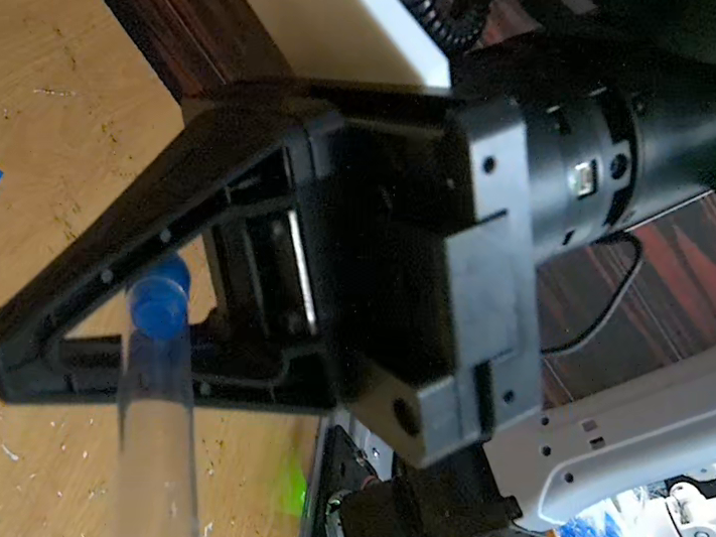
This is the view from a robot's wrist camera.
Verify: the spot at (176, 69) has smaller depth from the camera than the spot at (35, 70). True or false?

False.

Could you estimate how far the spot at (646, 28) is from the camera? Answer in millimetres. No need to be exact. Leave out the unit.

180

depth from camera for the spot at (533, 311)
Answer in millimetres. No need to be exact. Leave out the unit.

158

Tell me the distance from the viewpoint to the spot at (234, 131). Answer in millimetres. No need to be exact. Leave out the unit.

148

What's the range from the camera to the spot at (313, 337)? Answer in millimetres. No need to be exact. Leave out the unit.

159

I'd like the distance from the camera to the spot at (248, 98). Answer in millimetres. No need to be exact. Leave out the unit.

159

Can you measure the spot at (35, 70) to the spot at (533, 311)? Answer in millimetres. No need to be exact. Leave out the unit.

458

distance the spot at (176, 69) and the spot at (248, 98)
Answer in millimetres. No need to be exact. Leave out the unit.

591

